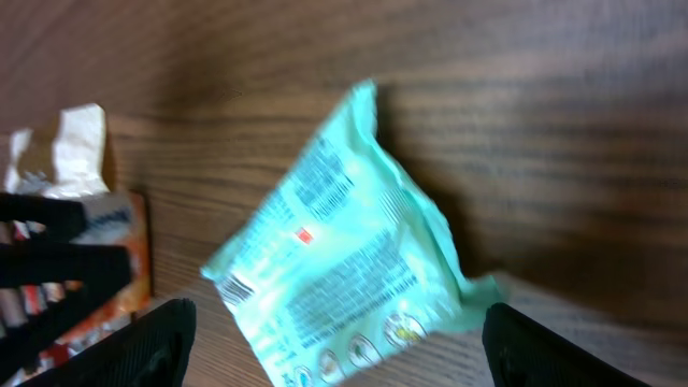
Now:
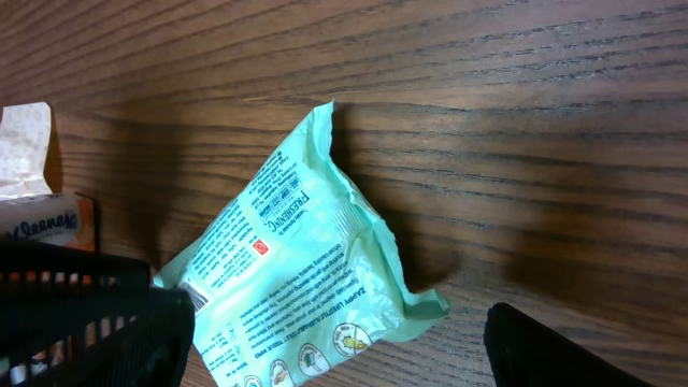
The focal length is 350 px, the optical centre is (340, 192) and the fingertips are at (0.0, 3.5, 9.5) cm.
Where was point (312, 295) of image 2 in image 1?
[360, 284]
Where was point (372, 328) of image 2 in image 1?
[426, 318]
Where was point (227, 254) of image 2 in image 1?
[271, 244]
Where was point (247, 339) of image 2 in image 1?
[295, 329]
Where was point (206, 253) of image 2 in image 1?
[250, 243]
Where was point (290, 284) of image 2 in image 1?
[337, 273]
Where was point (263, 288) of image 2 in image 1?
[309, 278]
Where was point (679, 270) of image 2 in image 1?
out of view
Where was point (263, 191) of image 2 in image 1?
[306, 179]
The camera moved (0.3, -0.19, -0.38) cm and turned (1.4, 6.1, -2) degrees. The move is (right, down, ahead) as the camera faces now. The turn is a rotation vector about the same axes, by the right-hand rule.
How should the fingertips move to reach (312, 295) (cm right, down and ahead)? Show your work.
In image 1: (360, 284)
Lens distortion: small
With the camera's turn undone = (360, 284) rotated by (-1.4, -6.1, 2) degrees = (319, 293)
Disparity in x = 319 - 312 = 7 px, too small to triangulate
Estimated depth: about 11.6 cm
Right of the camera = (x - centre x) * depth / focal length = (312 - 340) * 11.6 / 350 = -0.9 cm
Down from the camera = (y - centre y) * depth / focal length = (295 - 192) * 11.6 / 350 = 3.4 cm
From the fingertips = (right, down, depth) - fingertips = (-0.9, 3.4, 11.6) - (0.0, 3.5, 9.5) = (-0.9, -0.1, 2.1) cm
Between the fingers? no
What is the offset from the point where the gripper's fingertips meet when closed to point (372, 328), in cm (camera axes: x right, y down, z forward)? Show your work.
In image 1: (426, 318)
Lens distortion: small
With the camera's turn undone = (426, 318) rotated by (-1.4, -6.1, 2) degrees = (383, 327)
Disparity in x = 383 - 372 = 11 px
Pixels from centre = 383 - 340 = 43 px
Depth = (focal length * move right - pixels from centre * move ahead) / disparity = (350 * 0.3 - 43 * (-0.38)) / 11 = (105 - (-16.34)) / 11 = 121.34 / 11 = 11.0 cm
Right of the camera = (x - centre x) * depth / focal length = (372 - 340) * 11.0 / 350 = 1.0 cm
Down from the camera = (y - centre y) * depth / focal length = (328 - 192) * 11.0 / 350 = 4.3 cm
From the fingertips = (right, down, depth) - fingertips = (1.0, 4.3, 11.0) - (0.0, 3.5, 9.5) = (1.0, 0.8, 1.5) cm
Between the fingers? maybe
